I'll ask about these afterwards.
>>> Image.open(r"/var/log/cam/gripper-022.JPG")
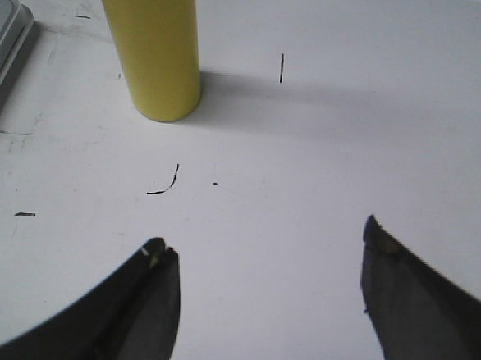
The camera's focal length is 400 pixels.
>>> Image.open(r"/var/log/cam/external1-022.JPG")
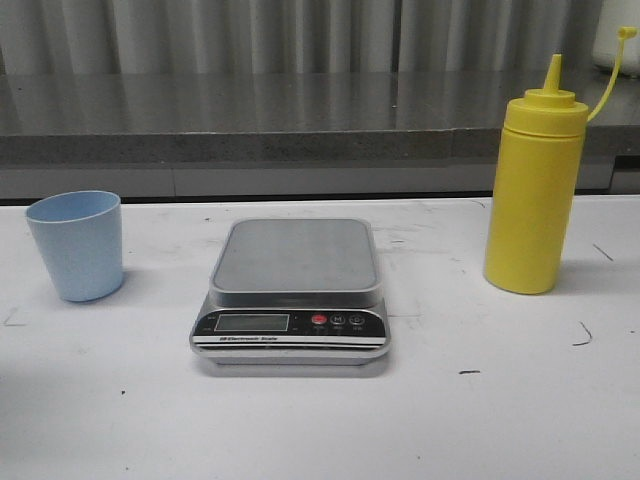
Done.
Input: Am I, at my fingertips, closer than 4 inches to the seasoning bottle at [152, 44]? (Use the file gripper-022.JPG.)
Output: no
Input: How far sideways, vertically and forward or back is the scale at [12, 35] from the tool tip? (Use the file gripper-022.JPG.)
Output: 8.8 inches left, 1.7 inches up, 10.8 inches forward
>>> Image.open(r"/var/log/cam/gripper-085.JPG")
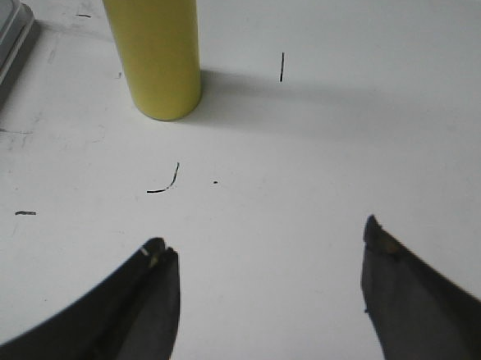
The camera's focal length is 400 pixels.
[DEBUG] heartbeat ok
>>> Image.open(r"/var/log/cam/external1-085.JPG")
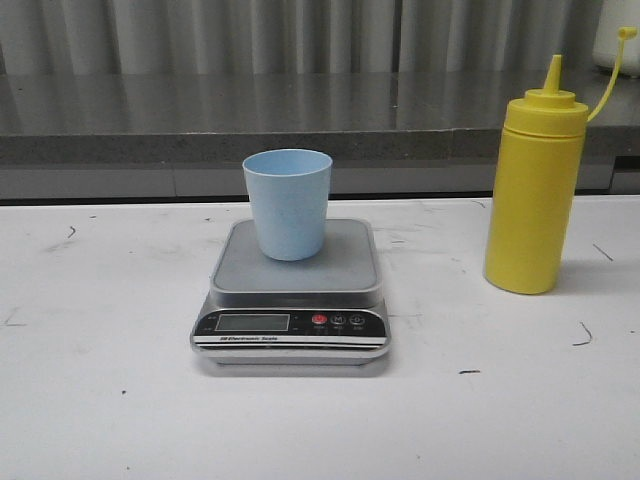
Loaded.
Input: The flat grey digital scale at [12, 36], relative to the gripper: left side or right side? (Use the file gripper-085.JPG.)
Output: left
